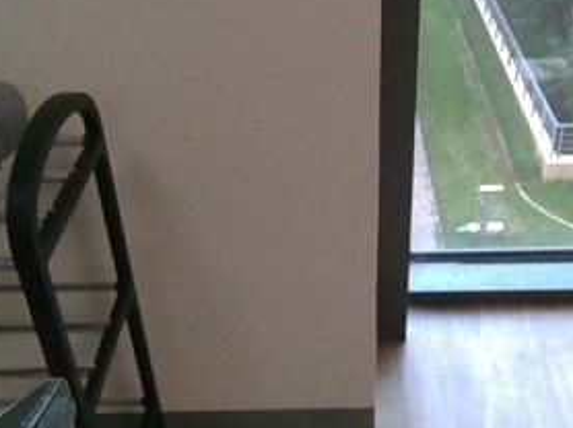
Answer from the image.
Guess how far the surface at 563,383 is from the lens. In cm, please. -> ~112.9 centimetres.
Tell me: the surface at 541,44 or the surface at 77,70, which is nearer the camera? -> The surface at 77,70.
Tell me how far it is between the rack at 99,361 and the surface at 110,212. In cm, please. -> ~12.2 centimetres.
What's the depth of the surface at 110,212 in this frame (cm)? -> ~69.3 centimetres.
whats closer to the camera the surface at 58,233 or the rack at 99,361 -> The surface at 58,233.
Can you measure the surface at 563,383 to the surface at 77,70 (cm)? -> ~81.2 centimetres.
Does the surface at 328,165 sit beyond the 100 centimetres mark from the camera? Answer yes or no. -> No.
